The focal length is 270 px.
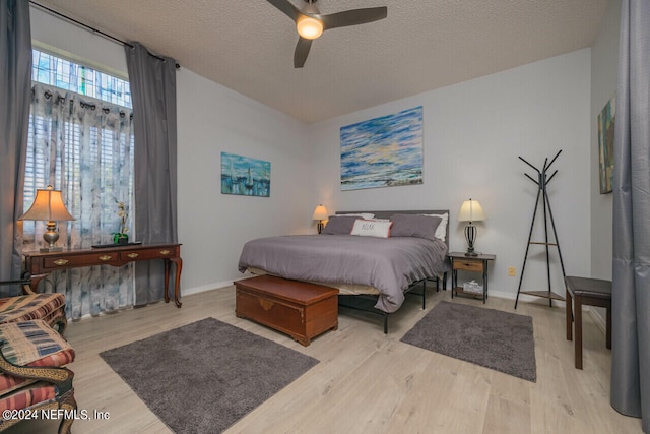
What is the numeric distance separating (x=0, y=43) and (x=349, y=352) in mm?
3624

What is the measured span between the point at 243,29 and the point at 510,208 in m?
3.68

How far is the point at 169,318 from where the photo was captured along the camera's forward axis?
272 cm

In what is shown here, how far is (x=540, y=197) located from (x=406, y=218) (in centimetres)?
155

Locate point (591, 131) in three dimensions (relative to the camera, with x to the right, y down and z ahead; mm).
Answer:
(2877, -921, 2920)

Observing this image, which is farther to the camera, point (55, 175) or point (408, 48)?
point (408, 48)

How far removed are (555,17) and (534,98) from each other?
3.07 ft

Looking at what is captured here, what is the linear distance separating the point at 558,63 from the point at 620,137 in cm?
249

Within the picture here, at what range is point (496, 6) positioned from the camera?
2.39 m

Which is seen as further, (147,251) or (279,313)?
(147,251)

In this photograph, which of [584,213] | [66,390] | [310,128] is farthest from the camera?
[310,128]

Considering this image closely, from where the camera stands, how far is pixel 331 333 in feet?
7.76

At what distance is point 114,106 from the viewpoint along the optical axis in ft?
9.55

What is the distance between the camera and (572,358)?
6.24 ft

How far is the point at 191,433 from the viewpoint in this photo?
50.0 inches

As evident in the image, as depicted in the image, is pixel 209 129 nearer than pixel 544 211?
No

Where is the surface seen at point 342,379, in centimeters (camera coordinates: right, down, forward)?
(11, 102, 169)

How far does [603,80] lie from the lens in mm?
2535

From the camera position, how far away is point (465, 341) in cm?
221

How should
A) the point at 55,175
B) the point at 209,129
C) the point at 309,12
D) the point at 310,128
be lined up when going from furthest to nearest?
1. the point at 310,128
2. the point at 209,129
3. the point at 55,175
4. the point at 309,12

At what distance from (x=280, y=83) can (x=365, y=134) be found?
162cm

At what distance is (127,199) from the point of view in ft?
9.82

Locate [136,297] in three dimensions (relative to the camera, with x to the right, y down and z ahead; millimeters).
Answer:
(-2090, 890, 3002)
